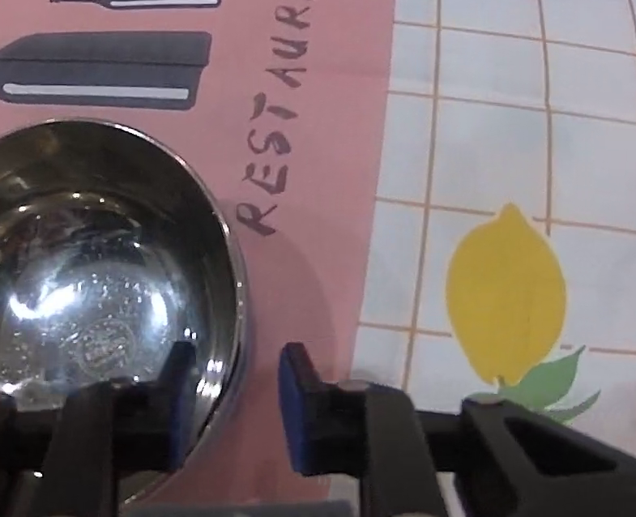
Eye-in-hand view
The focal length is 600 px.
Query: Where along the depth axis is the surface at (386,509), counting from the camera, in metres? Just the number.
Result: 0.064
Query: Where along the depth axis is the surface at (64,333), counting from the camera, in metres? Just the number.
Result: 0.179
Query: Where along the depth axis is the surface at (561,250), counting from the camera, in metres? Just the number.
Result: 0.227
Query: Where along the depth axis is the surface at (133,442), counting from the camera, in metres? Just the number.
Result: 0.087
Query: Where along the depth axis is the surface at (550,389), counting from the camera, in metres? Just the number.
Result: 0.213
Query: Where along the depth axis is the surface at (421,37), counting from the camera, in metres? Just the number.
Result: 0.258
